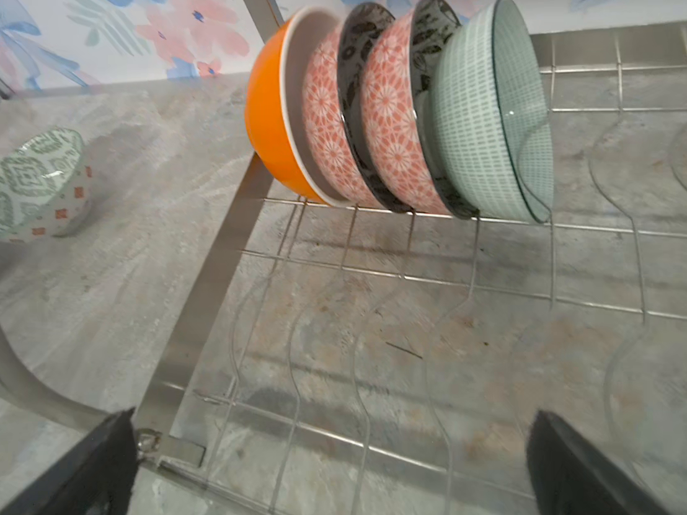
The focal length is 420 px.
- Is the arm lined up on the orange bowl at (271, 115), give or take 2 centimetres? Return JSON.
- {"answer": false}
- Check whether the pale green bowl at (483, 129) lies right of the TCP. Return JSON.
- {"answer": true}
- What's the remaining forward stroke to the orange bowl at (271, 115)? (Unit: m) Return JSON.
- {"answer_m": 0.160}
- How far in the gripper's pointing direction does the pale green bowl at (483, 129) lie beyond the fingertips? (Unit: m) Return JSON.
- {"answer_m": 0.114}
